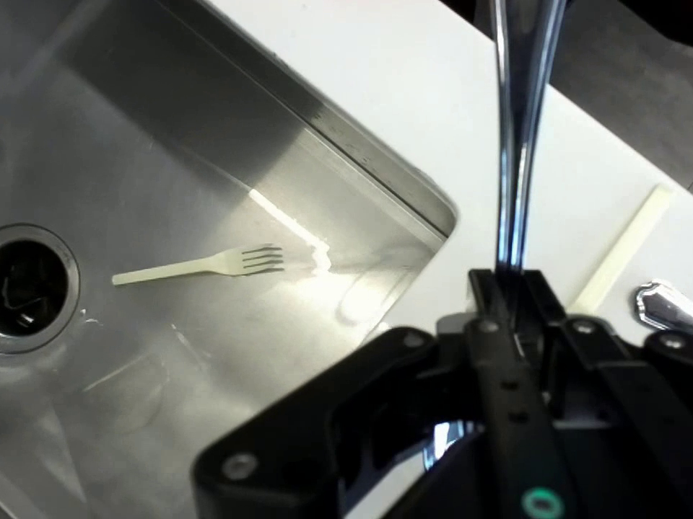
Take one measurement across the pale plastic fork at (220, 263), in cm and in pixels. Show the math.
Physical size ≈ 15.1 cm
Edge pixels: (112, 276), (282, 256)
Apparent size = √((282 − 112)² + (276 − 256)²) = 171 px
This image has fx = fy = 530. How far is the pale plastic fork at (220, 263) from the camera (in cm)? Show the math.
Depth = focal length × physical size / apparent size = 530 × 15.1 / 171 = 46.8 cm
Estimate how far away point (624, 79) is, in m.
1.219
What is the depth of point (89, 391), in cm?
46.0
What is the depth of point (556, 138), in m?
0.295
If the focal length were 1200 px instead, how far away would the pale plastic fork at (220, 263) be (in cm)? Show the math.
Depth = focal length × physical size / apparent size = 1200 × 15.1 / 171 = 106.0 cm
